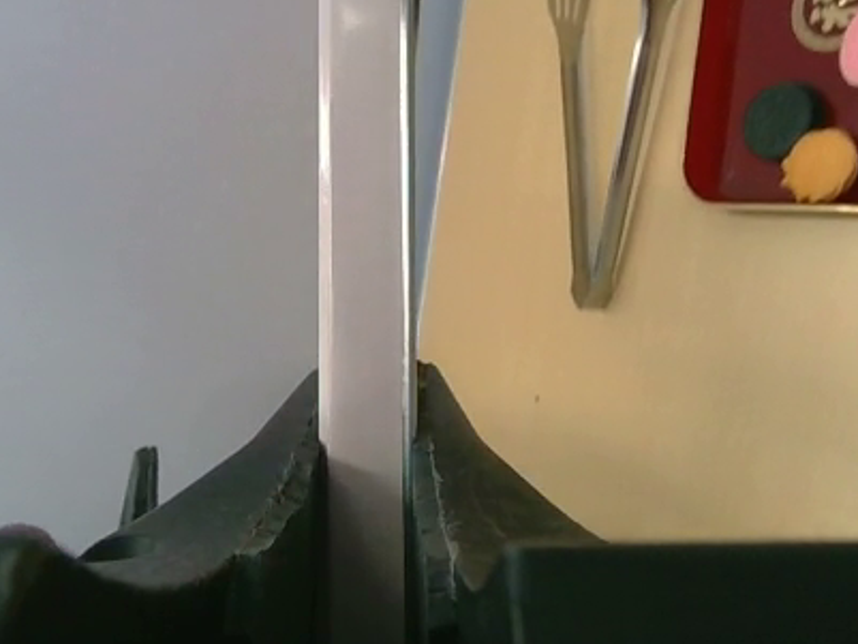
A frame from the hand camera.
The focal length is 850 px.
(1) Width of the orange flower cookie seen at (822,161) greater than 9 centimetres?
A: Yes
B: No
Solution: B
(2) How far is the orange flower cookie seen at (822,161) from where the picture was taken?
A: 44.1 centimetres
B: 195.4 centimetres
C: 20.9 centimetres
D: 92.8 centimetres
Solution: A
